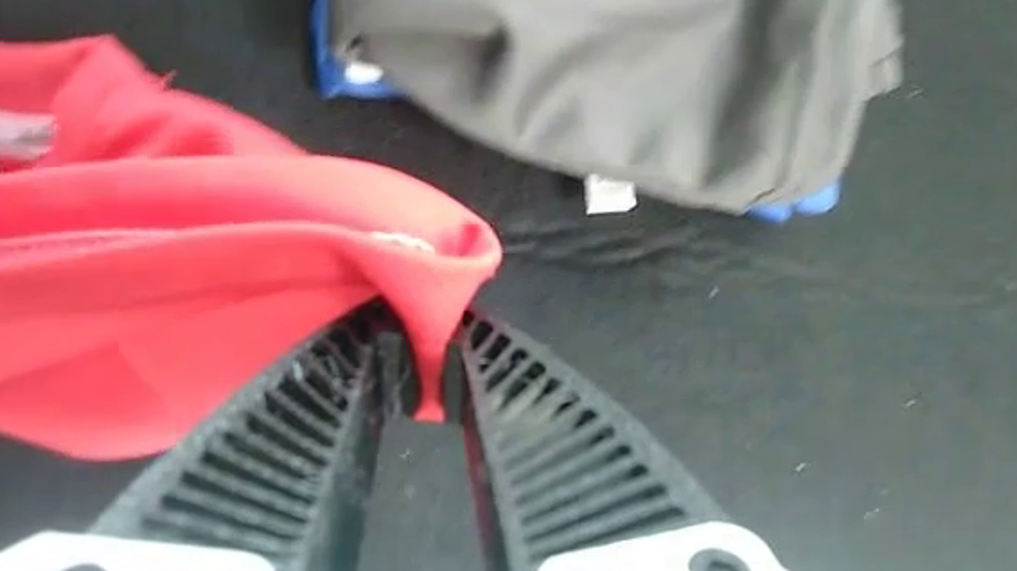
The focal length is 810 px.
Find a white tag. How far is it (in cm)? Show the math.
Location: (604, 196)
Edges: (584, 194), (636, 194)
Size in the image = 636 - 584 = 52 px
Actual size: about 1.8 cm
Depth = focal length * actual size / size in the image = 810 * 1.8 / 52 = 28.0 cm
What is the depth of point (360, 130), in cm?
26.9
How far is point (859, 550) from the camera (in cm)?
27.3
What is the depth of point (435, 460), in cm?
24.7
